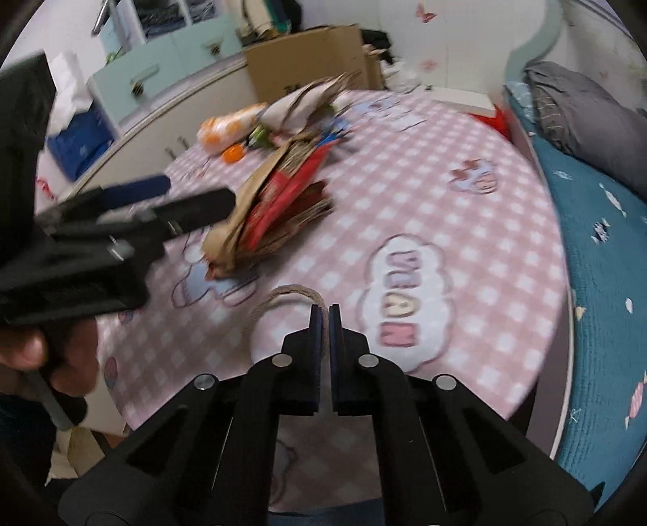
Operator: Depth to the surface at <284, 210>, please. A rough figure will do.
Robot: 16 centimetres
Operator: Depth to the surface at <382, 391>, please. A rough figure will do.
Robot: 6 centimetres
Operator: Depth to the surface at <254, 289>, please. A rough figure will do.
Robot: 18 centimetres
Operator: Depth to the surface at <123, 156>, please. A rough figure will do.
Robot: 57 centimetres
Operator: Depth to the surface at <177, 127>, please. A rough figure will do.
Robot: 72 centimetres
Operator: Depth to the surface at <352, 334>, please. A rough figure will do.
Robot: 10 centimetres
